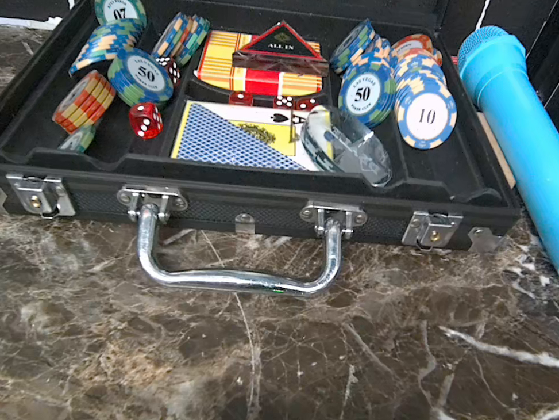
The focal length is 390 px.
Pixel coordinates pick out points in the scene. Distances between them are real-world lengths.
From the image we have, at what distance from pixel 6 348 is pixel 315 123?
0.20 metres

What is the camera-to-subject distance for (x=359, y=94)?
0.29m

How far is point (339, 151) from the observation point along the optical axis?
23.9 centimetres

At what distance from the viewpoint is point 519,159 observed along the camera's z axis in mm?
248

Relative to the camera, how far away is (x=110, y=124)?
0.27 meters

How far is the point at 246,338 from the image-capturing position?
0.18m

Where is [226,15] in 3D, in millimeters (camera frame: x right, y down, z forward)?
(-43, -143, 338)

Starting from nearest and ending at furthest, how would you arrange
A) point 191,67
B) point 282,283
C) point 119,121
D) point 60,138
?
point 282,283, point 60,138, point 119,121, point 191,67

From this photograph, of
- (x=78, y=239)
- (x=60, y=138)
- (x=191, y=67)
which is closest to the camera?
(x=78, y=239)

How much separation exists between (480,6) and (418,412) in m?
0.37

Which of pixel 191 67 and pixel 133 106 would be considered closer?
pixel 133 106

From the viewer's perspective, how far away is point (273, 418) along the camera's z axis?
0.16 meters

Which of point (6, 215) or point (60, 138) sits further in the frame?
point (60, 138)

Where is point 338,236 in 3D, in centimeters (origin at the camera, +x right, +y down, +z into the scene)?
(3.0, 1.4, 19.8)

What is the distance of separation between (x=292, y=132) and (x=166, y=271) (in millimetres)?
113

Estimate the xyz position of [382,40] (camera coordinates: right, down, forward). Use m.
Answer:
(0.080, -0.119, 0.319)

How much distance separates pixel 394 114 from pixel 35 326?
0.25m

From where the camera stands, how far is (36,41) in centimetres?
35.1

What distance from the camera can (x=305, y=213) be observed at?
20.5 centimetres

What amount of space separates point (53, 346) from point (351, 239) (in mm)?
159

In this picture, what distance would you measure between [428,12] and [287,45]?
13.7 centimetres

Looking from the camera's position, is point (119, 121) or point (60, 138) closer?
point (60, 138)

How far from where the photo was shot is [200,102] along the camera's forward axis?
26.5cm
